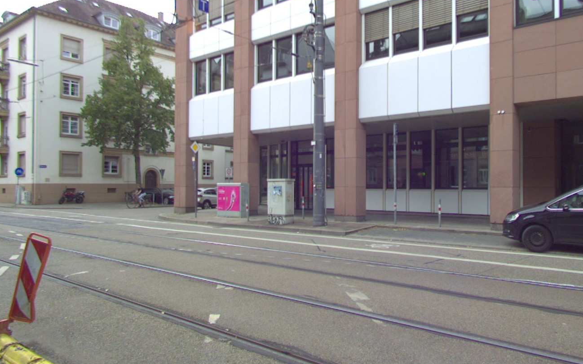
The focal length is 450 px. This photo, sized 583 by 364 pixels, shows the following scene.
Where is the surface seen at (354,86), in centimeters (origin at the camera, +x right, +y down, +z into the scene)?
(238, -349, 1676)

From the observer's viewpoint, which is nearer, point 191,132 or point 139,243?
point 139,243

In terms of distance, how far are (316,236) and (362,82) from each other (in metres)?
6.00

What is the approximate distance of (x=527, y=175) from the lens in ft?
53.3

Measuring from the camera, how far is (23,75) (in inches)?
1536

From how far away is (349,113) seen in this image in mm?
16876

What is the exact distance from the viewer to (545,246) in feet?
33.4

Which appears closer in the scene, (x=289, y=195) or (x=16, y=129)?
(x=289, y=195)

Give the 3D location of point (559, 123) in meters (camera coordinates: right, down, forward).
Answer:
(9.96, -2.12, 16.00)

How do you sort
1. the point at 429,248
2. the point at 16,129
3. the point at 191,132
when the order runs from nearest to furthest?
the point at 429,248
the point at 191,132
the point at 16,129

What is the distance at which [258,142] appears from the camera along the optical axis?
2110 centimetres

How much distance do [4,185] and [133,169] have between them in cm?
1091

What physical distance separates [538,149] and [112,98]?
29681 millimetres

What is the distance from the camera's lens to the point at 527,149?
53.2 ft

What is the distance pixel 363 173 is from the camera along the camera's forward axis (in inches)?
666

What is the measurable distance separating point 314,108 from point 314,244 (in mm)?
5664

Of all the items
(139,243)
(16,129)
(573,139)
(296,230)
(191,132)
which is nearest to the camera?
(139,243)

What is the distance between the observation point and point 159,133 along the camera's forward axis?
126 ft

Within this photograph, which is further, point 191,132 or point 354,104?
point 191,132

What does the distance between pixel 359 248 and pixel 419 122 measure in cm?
742

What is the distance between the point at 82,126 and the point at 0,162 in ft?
31.2

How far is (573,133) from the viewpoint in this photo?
18699 mm

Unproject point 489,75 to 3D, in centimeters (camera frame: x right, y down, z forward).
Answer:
(616, -321, 1348)
